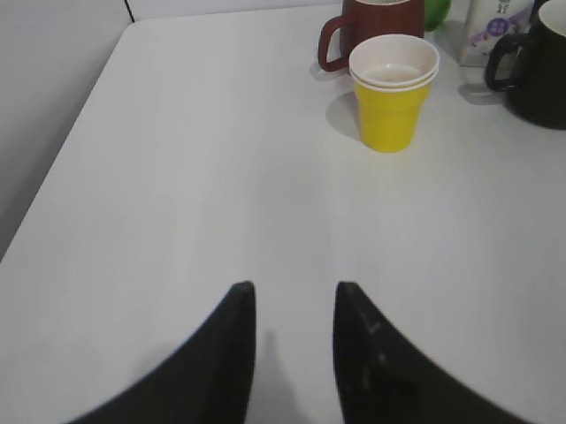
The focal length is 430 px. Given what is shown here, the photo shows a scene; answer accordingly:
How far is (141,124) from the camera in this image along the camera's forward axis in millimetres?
463

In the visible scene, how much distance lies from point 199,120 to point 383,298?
268mm

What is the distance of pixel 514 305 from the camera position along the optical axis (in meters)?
0.290

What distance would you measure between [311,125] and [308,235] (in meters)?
0.134

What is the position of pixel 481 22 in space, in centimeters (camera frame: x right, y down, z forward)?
(19.5, -17.2, 43.1)

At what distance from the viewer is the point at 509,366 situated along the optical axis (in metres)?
0.266

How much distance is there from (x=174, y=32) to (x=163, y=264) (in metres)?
0.375

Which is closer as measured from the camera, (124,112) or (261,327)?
(261,327)

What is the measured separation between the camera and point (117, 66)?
0.547m

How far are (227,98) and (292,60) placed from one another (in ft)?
0.314

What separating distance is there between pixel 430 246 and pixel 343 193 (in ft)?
0.273

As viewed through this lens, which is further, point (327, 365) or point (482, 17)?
point (482, 17)

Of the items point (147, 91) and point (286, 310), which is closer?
point (286, 310)

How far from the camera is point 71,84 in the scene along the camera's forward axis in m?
0.538

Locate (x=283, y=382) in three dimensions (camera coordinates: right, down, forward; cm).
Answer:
(0.0, 11.6, 27.3)

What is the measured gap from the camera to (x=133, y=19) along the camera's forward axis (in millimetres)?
637

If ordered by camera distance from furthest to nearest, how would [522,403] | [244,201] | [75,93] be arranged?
[75,93]
[244,201]
[522,403]

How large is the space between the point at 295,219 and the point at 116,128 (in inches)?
9.19

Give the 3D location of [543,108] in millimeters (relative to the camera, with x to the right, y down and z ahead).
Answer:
(228, -79, 385)

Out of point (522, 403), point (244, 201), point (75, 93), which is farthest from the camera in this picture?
point (75, 93)

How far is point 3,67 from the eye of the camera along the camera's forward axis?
1.478ft

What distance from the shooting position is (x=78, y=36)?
0.540 m

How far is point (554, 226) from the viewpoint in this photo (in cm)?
32.7
